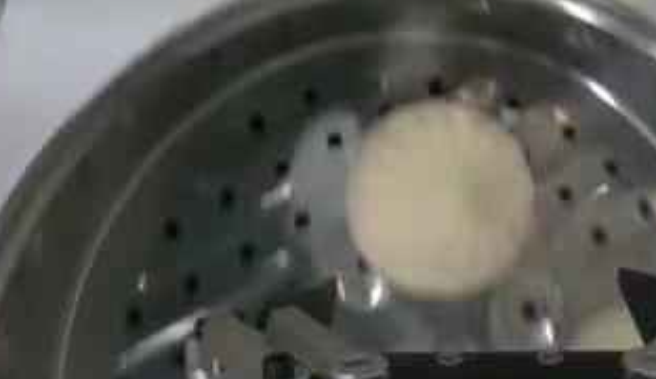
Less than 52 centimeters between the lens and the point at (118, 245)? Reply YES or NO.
YES.
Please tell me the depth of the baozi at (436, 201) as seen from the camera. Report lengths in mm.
Approximately 247 millimeters.
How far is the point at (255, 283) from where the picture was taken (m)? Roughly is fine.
Approximately 0.30 meters.
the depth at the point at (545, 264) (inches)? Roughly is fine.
Approximately 11 inches.
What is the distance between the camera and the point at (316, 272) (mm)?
Approximately 295 millimeters.
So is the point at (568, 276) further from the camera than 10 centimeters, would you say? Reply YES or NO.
YES.
